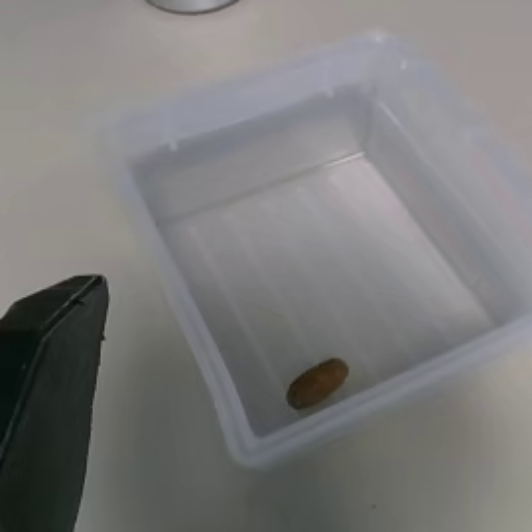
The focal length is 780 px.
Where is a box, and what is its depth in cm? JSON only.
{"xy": [330, 241], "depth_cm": 26.4}
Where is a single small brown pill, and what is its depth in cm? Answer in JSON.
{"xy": [318, 379], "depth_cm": 22.2}
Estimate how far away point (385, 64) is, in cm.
27.3
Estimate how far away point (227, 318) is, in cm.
24.4
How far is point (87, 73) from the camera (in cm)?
32.9
